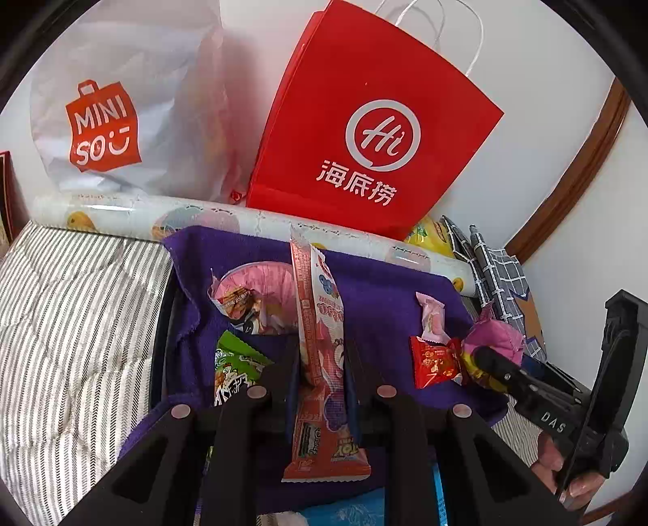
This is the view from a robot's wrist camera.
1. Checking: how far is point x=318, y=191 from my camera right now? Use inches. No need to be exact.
It's about 11 in away.
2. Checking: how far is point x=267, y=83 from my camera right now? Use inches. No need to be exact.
It's about 9 in away.
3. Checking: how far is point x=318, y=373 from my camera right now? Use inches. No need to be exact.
It's about 4 in away.
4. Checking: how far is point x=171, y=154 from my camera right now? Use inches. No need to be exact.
It's about 7 in away.
